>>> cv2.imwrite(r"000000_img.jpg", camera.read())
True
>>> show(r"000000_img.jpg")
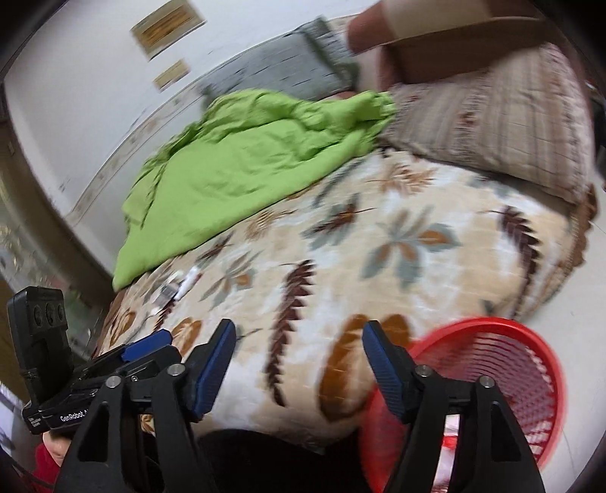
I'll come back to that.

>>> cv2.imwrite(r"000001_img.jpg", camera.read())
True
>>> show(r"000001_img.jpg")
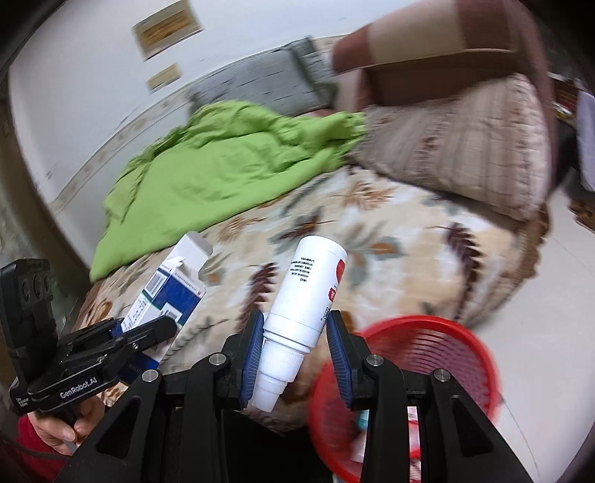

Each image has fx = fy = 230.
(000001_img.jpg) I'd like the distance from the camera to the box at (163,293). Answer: Looks like 6.2 inches.
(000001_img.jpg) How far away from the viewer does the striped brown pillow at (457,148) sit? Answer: The depth is 13.2 inches.
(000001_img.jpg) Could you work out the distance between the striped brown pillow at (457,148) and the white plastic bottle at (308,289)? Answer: The distance is about 18.1 inches.
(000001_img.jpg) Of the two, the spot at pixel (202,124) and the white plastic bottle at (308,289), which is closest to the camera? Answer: Pretty sure it's the white plastic bottle at (308,289).
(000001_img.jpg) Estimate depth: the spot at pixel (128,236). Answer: 28.5 inches from the camera.
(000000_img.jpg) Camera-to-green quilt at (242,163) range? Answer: Maybe 28.7 inches.
